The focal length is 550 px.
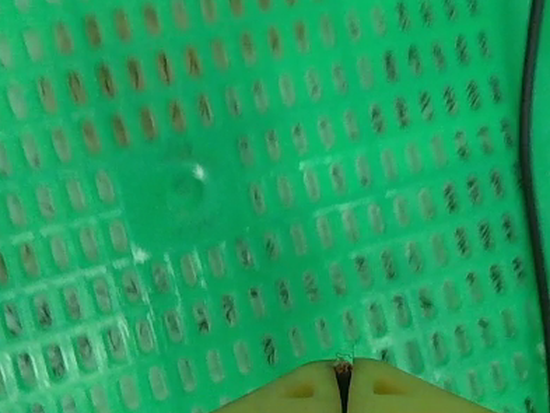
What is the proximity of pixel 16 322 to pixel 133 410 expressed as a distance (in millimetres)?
33

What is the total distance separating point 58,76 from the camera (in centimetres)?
13.0

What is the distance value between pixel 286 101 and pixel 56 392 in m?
0.086

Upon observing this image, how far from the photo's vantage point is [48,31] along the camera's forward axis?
0.130 metres

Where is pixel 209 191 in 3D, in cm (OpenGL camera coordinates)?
(-1.5, 0.4, -13.2)

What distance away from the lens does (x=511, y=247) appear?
134 millimetres

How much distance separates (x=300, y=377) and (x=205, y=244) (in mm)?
54

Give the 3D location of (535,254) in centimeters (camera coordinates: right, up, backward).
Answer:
(6.6, -1.2, -13.3)

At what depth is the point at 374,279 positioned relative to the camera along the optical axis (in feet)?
0.440

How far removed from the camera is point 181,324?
133 mm

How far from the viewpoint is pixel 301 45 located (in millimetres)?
132

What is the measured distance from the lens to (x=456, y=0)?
132 millimetres

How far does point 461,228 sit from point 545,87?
0.138 ft

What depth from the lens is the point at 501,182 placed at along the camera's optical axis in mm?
134

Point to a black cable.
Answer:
[528, 126]
